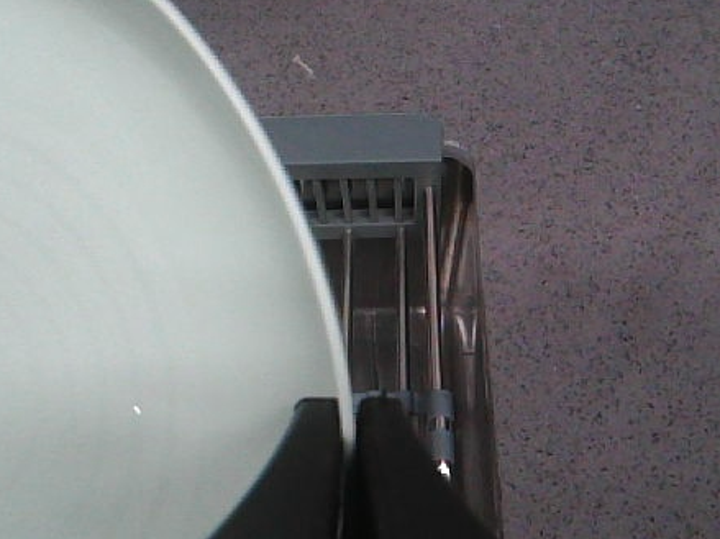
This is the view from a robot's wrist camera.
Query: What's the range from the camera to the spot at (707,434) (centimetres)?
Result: 38.3 cm
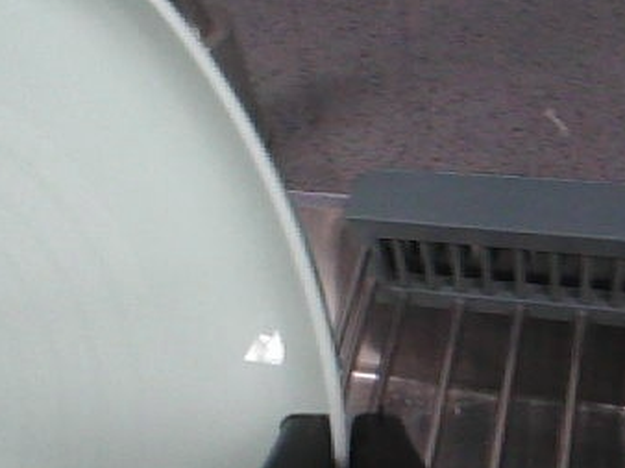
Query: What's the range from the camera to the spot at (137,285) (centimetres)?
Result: 13.5 cm
